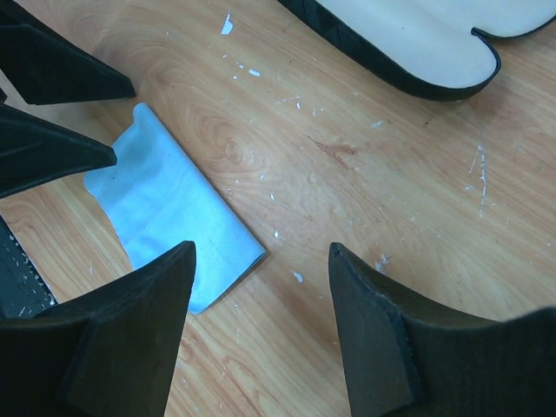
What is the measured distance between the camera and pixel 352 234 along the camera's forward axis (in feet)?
0.573

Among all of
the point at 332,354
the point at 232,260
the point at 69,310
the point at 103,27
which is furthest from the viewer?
the point at 103,27

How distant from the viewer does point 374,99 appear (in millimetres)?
179

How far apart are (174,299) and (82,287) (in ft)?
0.513

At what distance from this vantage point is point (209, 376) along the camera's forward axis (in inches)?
7.56

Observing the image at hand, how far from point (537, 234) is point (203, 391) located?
187 mm

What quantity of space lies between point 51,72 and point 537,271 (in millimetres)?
294

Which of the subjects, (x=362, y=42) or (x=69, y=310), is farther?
(x=362, y=42)

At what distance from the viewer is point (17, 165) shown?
184mm

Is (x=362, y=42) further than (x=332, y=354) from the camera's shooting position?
No

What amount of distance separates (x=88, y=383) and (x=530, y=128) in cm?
18.9

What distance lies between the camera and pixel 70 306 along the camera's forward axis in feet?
0.259

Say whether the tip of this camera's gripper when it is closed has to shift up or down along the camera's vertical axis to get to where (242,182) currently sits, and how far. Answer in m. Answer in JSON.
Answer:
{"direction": "up", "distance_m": 0.033}

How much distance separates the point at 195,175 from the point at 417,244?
13.2cm

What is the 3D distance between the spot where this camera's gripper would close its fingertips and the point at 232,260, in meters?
0.046

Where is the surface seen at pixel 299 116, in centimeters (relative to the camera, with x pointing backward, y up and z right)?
(-19.4, 5.1, 1.4)

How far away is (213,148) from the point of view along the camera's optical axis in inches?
8.33

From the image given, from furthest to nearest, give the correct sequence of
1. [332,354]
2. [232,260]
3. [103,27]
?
[103,27], [232,260], [332,354]

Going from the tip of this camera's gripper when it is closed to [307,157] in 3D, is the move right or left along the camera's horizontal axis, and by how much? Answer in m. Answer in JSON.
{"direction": "right", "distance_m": 0.024}

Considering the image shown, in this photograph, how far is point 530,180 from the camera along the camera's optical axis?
0.491 feet

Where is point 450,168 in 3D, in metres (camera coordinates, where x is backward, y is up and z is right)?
(-0.162, 0.018, 0.084)

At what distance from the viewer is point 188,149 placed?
0.218m

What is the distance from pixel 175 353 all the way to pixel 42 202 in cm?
21.1

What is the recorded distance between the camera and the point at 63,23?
281 mm

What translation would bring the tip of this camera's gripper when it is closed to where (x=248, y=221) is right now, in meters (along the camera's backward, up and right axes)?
(-0.047, 0.010, -0.009)

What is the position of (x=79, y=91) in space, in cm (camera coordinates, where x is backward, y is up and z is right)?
(-23.1, 7.9, -13.6)
